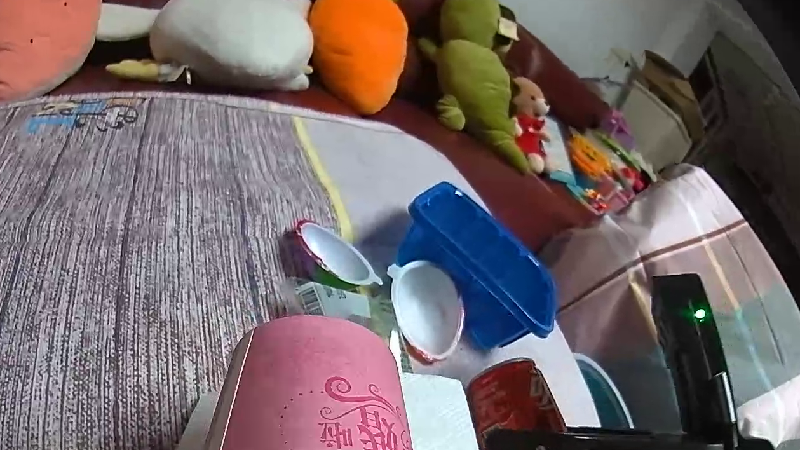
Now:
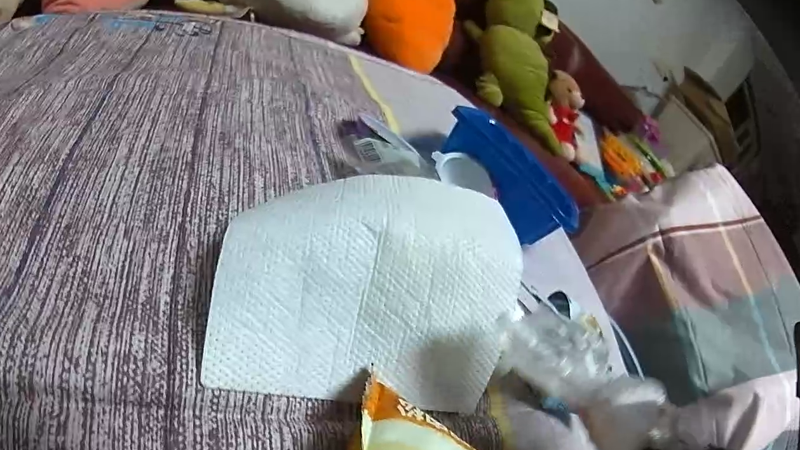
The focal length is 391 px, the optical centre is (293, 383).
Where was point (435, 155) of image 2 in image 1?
[391, 270]
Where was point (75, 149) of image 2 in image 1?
out of view
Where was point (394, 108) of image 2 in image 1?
[344, 195]
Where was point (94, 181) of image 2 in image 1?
[20, 401]
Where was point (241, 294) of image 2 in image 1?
out of view
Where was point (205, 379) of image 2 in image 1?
out of view
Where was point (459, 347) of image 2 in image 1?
out of view
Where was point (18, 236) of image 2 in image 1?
out of view
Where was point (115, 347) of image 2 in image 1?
out of view
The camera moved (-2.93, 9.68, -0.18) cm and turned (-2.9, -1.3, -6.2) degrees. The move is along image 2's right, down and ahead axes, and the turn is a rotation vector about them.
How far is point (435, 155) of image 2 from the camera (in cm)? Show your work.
Match in image 1: (391, 270)
Lens distortion: too large to triangulate
Depth by eye ≈ 25.9 cm
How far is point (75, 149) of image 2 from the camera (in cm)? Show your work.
Match in image 1: out of view, so can't triangulate
Depth by eye ≈ 17.9 cm
